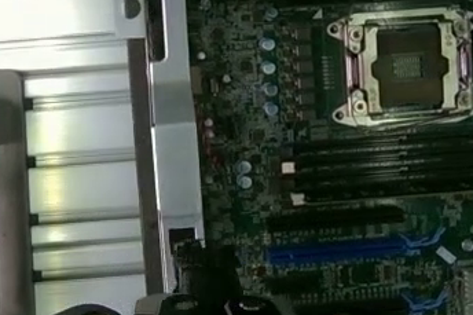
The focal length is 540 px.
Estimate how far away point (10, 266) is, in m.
0.37
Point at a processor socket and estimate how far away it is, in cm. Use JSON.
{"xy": [407, 57], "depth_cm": 35.0}
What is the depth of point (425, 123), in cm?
35.2
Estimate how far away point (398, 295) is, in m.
0.36
